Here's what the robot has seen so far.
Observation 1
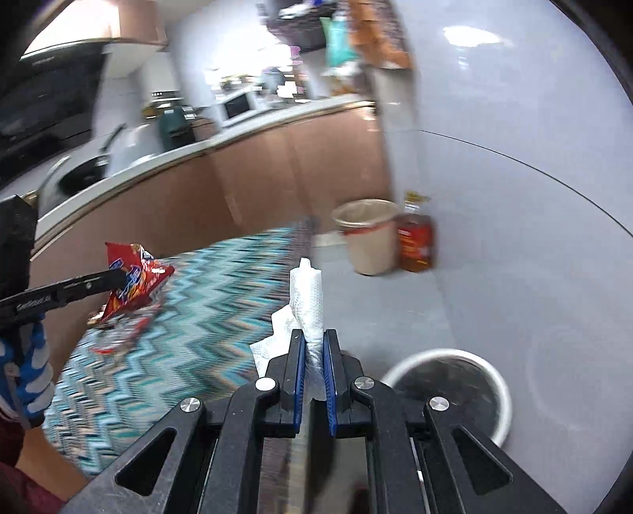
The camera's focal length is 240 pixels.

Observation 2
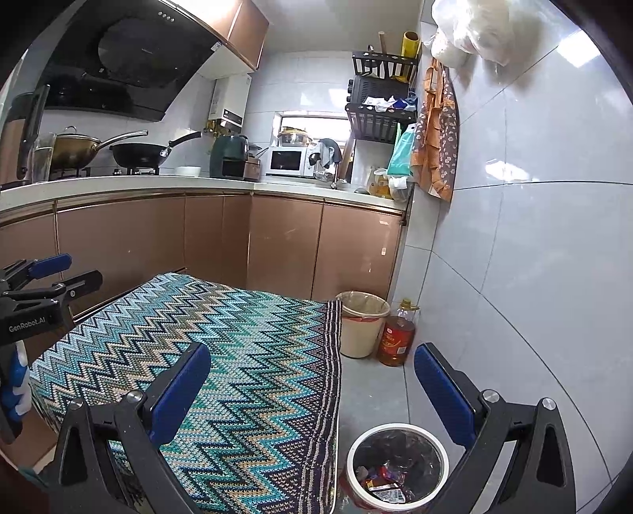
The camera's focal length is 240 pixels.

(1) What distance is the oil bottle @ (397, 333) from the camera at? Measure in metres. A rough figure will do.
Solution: 1.10 m.
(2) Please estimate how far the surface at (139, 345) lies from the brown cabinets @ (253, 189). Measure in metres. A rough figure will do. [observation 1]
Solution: 1.11 m.
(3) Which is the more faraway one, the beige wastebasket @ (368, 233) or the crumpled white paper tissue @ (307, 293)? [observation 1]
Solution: The beige wastebasket.
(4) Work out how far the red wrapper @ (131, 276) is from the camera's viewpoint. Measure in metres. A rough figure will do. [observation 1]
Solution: 0.17 m.
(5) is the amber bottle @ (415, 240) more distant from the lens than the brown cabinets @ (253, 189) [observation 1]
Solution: No.
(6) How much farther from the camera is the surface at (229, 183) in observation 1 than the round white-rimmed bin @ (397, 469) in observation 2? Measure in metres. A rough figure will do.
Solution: 0.80 m.
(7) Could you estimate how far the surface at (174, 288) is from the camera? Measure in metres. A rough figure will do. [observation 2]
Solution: 0.63 m.
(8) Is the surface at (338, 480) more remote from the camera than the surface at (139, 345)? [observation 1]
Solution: Yes.
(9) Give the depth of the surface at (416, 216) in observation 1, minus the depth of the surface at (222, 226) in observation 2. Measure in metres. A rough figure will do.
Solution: -0.25 m.
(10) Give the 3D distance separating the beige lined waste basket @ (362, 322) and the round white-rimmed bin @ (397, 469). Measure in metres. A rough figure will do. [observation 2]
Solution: 0.70 m.
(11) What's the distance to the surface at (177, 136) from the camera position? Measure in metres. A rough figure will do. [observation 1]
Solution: 1.12 m.
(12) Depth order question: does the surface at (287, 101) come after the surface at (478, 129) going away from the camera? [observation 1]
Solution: Yes.
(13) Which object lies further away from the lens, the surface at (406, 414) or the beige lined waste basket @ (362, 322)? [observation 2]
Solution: The beige lined waste basket @ (362, 322).
